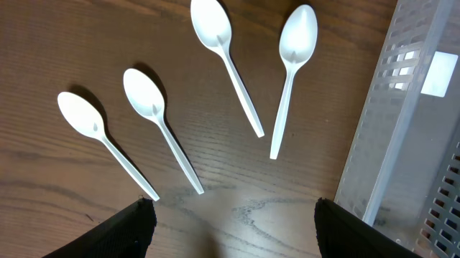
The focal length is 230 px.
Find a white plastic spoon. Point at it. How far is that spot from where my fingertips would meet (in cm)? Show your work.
Where the fingertips would meet: at (229, 211), depth ≈ 9.5 cm
White plastic spoon: at (82, 115), depth ≈ 27.3 cm
Forward = object depth − fingertip depth = 27.3 − 9.5 = 17.8 cm
Right of the fingertips ≈ -17.5 cm
Down from the fingertips ≈ -5.0 cm
Straight-line distance = √(forward² + right² + down²) = √(17.8² + (-17.5)² + (-5.0)²) = 25.5 cm
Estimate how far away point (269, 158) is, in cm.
27.9
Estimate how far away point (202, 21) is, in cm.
24.5
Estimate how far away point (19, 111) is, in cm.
28.7
